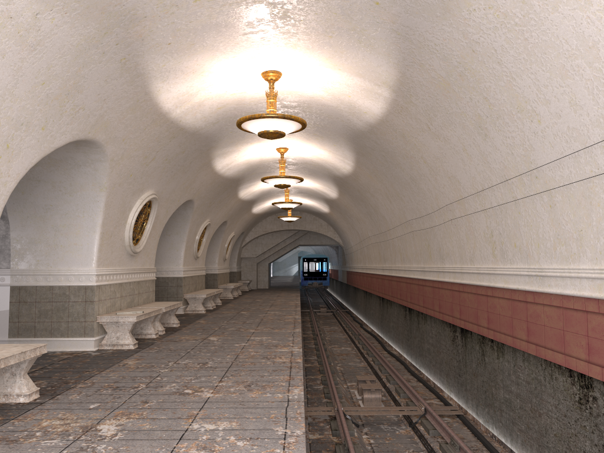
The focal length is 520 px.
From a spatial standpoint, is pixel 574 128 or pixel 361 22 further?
pixel 361 22

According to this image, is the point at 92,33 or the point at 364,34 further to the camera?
the point at 364,34

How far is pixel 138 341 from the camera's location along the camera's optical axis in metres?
8.82

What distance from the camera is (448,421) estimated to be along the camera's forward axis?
763 centimetres

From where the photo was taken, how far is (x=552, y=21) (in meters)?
3.77

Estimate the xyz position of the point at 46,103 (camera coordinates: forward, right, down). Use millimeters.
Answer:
(5269, -2570, -1239)

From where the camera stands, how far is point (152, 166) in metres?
8.91

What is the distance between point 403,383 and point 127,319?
4.91 m

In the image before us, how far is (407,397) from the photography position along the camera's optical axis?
8972mm

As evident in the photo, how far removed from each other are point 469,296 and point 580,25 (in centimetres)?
476

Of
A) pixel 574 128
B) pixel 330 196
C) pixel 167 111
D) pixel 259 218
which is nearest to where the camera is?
pixel 574 128

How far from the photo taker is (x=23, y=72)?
469 centimetres

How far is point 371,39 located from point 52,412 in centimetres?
491

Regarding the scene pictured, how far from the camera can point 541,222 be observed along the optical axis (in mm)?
5241

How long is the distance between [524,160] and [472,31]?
1.42 meters

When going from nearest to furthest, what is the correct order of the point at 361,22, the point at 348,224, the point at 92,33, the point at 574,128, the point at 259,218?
the point at 574,128
the point at 92,33
the point at 361,22
the point at 348,224
the point at 259,218

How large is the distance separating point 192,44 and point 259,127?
1.51 metres

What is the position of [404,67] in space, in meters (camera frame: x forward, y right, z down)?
(6.07, 1.19, -1.84)

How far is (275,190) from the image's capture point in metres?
18.8

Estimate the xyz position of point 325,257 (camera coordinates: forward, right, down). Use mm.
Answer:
(39984, 1781, 2367)

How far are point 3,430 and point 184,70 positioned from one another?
14.9 ft

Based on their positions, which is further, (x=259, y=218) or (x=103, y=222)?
(x=259, y=218)

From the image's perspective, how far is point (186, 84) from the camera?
282 inches
